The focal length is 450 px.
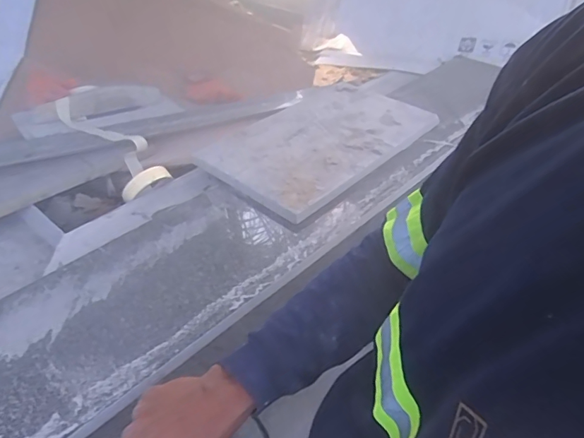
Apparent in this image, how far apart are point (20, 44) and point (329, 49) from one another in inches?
30.74

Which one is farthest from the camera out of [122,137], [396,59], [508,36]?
[396,59]

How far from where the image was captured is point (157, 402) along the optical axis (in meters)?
0.410

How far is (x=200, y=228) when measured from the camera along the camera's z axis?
0.657m

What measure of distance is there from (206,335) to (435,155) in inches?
20.64

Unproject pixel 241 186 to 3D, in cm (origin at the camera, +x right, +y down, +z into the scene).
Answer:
(-8.2, -5.3, 72.2)

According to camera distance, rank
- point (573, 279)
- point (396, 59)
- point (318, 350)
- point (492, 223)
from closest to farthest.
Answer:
point (573, 279) → point (492, 223) → point (318, 350) → point (396, 59)

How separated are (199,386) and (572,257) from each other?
0.331 meters

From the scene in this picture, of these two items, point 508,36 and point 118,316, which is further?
point 508,36

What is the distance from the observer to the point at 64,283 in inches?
22.37

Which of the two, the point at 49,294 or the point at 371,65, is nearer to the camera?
the point at 49,294

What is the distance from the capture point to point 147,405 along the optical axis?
0.411 meters

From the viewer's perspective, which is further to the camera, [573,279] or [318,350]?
[318,350]

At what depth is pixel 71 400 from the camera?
452 mm

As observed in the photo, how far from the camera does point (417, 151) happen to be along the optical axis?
2.698 feet

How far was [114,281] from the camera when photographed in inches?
22.76

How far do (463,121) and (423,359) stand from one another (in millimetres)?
741

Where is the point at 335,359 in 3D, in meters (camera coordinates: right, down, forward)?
(0.042, 0.138, 0.442)

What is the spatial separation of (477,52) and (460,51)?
0.138 feet

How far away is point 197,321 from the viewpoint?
0.531 meters

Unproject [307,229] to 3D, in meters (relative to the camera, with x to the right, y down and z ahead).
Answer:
(0.022, 0.015, 0.654)

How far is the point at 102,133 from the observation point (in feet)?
2.771

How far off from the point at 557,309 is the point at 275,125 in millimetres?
711
